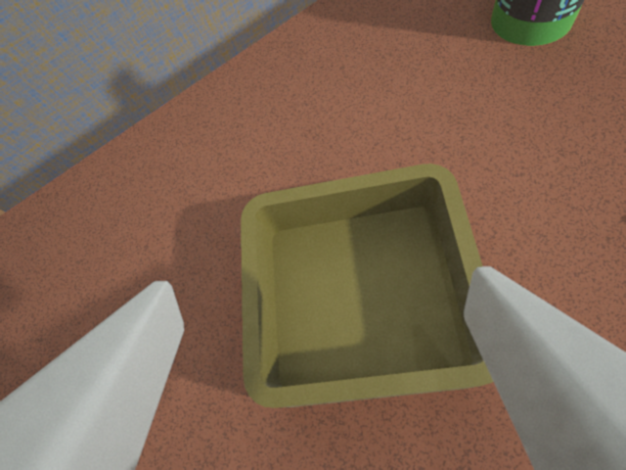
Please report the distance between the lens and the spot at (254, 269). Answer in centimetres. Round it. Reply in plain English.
16 centimeters from the camera.
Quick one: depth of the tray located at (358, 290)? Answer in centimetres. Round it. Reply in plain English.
That's 18 centimeters.
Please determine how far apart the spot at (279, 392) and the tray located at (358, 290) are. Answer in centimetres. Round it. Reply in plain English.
It's about 6 centimeters.
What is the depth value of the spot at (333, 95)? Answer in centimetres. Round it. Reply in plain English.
Its depth is about 23 centimeters.
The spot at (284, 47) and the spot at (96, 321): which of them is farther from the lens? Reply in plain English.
The more distant is the spot at (284, 47).
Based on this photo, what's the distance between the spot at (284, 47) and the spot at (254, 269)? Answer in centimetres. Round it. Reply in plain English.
It's about 18 centimeters.
